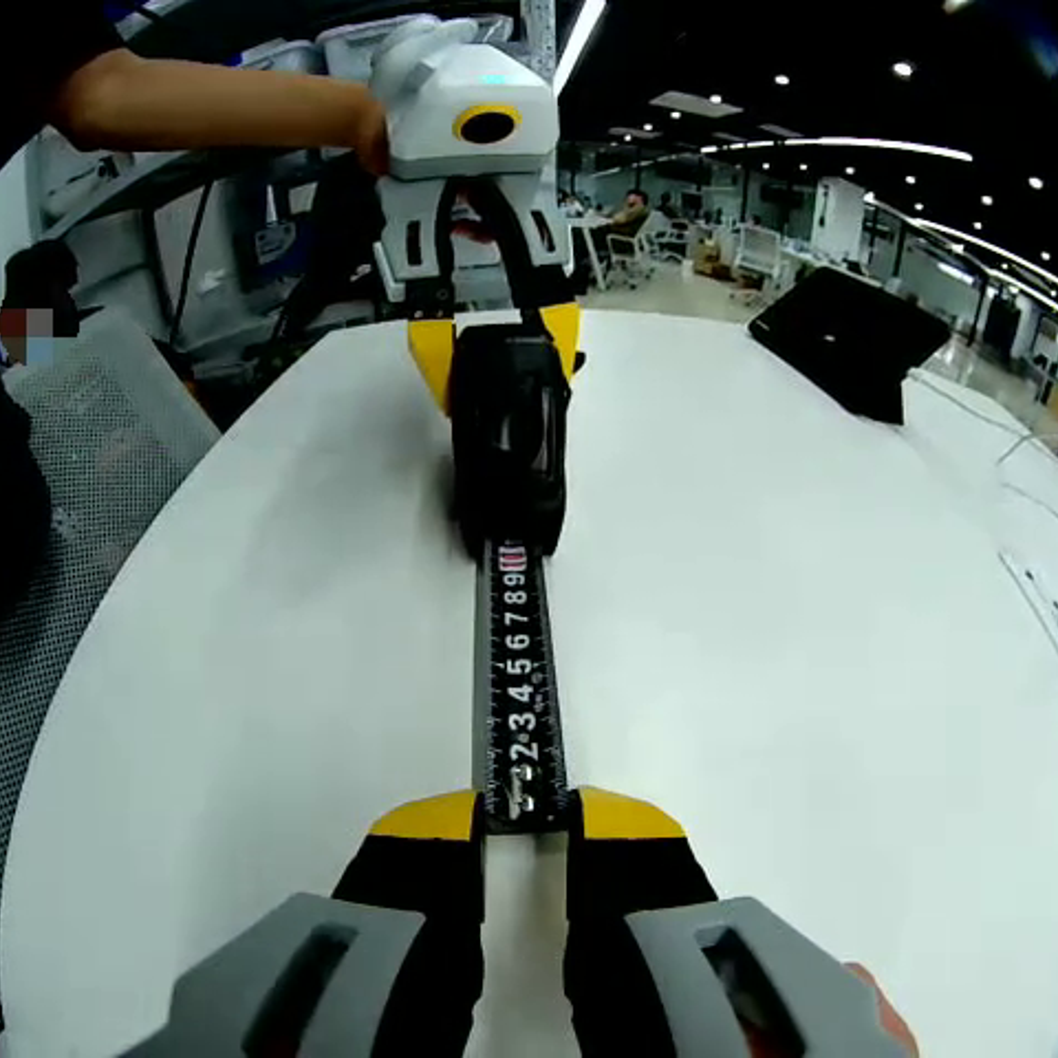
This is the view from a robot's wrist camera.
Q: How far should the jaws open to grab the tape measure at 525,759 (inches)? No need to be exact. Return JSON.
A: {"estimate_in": 1}
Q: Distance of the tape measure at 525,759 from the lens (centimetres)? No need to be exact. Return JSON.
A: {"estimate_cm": 12}
